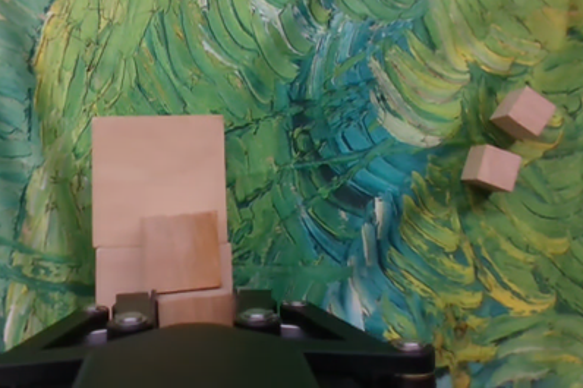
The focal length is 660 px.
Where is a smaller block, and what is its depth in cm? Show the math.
Location: (491, 166)
Edge pixels: (485, 188), (498, 148)
Span in pixels = √((498 - 485)² + (188 - 148)²) = 42 px
Real span ≈ 2.3 cm
Depth = focal length × real span / span in pixels = 660 × 2.3 / 42 = 36.1 cm
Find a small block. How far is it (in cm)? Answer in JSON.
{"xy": [117, 258], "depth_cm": 29.4}
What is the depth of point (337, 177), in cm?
36.5
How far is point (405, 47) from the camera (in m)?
0.38
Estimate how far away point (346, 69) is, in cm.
37.3
